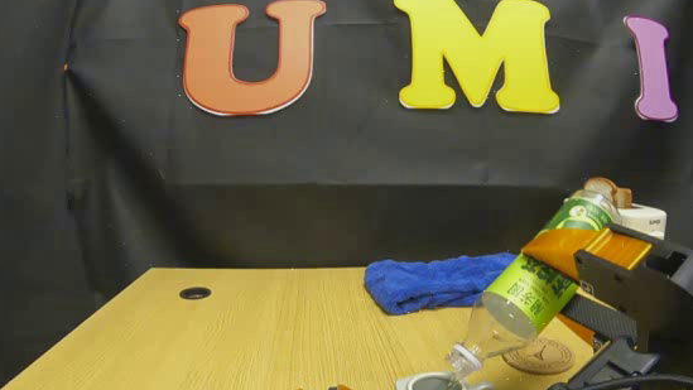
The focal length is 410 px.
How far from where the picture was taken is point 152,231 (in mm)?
733

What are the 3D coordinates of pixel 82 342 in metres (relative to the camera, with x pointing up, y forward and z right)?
(-0.195, 0.374, -0.312)

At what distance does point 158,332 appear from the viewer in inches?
17.01

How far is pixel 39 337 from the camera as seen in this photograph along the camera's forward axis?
1.857 ft

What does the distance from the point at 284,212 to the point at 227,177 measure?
0.129m

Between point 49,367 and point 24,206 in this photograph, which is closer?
point 49,367

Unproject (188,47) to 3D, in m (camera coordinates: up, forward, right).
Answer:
(0.343, 0.717, -0.308)

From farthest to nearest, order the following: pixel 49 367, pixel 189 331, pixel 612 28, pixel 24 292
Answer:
1. pixel 612 28
2. pixel 24 292
3. pixel 189 331
4. pixel 49 367

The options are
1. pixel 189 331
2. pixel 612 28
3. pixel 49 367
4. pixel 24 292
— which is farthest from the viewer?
pixel 612 28

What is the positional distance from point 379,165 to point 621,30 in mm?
694

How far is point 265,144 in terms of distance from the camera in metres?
0.719

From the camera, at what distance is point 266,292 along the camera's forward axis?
0.609 metres

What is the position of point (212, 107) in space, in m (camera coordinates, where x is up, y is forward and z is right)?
(0.191, 0.718, -0.249)

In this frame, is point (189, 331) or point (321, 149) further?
point (321, 149)

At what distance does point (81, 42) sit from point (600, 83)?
110.0 centimetres

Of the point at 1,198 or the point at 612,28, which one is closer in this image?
the point at 1,198

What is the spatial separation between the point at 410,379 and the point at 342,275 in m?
0.423

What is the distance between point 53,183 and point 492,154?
2.794 ft

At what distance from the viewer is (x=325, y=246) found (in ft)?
2.406

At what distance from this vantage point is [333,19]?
722mm

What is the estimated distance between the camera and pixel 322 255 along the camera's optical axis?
2.412ft

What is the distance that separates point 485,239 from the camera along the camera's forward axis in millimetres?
734

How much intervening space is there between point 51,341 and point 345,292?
598mm
